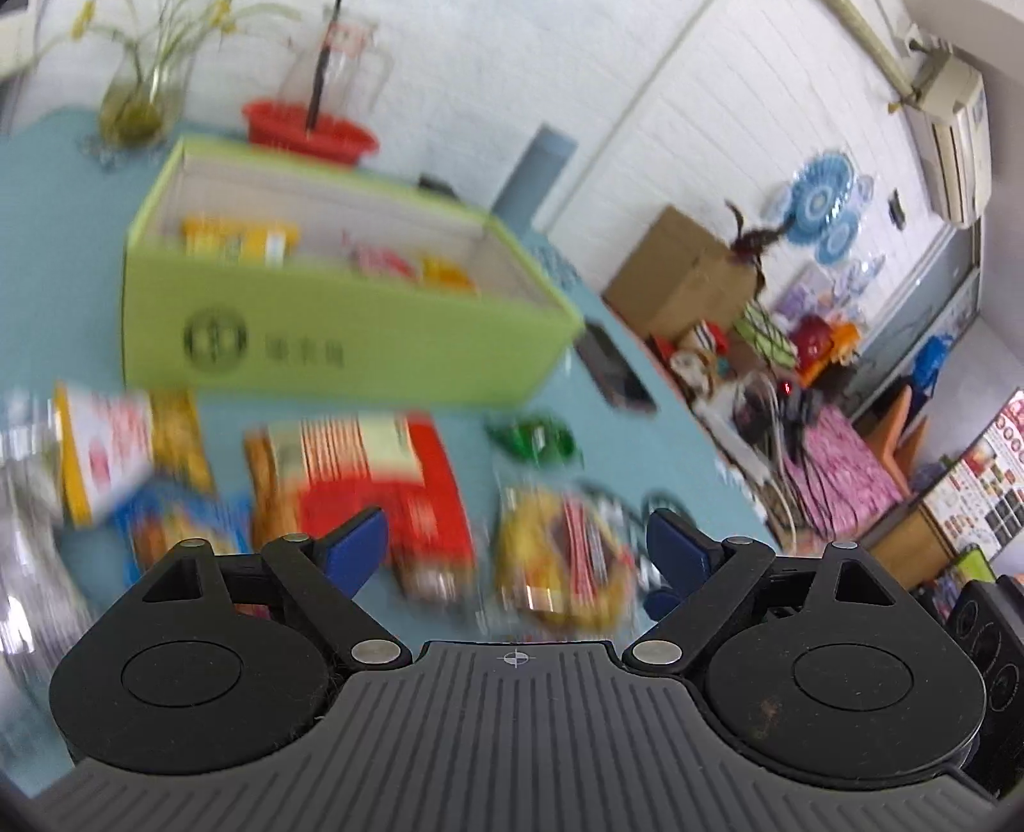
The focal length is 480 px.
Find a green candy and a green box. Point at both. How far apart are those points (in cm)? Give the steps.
Green candy: pixel (534, 441), depth ~ 31.2 cm
Green box: pixel (333, 333), depth ~ 23.3 cm
Gap across the image ~ 12.3 cm
Depth gap = 31.2 - 23.3 = 7.9 cm
Distance = sqrt(gap across the image**2 + depth gap**2) = sqrt(12.3**2 + 7.9**2) = 14.6 cm
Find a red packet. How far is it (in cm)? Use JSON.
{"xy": [378, 479], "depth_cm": 20.7}
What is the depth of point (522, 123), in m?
0.664
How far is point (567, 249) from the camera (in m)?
0.889
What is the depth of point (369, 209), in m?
0.344
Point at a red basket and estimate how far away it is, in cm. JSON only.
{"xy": [304, 138], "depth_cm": 41.2}
